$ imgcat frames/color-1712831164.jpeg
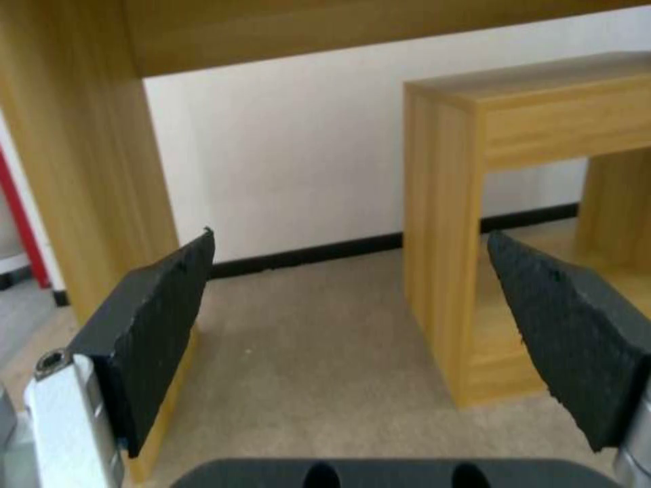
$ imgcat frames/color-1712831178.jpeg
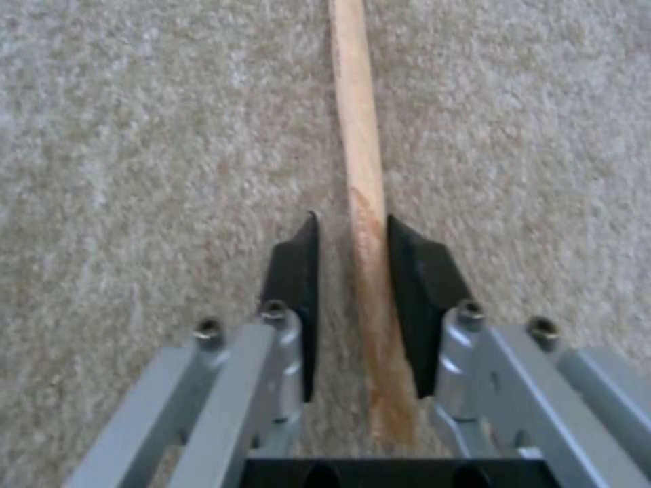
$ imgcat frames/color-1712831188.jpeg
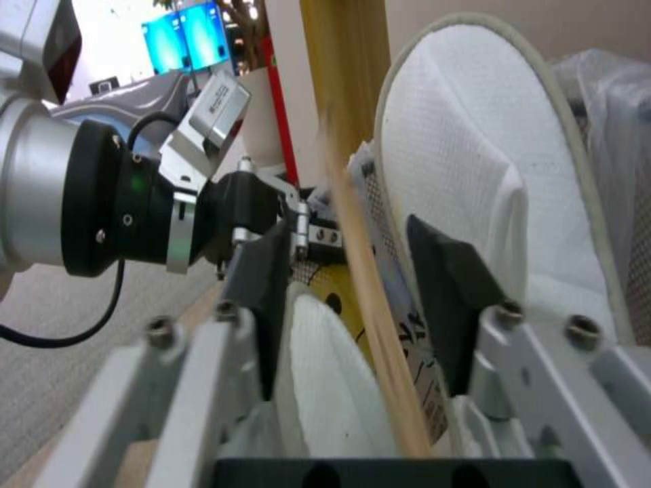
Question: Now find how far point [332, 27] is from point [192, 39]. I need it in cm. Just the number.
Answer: 525.8

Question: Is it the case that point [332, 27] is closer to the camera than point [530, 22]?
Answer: Yes

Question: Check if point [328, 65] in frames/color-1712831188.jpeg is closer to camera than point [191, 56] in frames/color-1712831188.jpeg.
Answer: Yes

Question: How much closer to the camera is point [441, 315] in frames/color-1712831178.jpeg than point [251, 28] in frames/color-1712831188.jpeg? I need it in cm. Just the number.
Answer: 176.6

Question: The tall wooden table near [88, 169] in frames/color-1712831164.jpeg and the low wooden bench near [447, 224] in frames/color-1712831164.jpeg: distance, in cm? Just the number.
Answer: 65.8

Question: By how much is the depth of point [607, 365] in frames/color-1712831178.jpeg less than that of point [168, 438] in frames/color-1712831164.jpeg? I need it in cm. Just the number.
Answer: 66.3

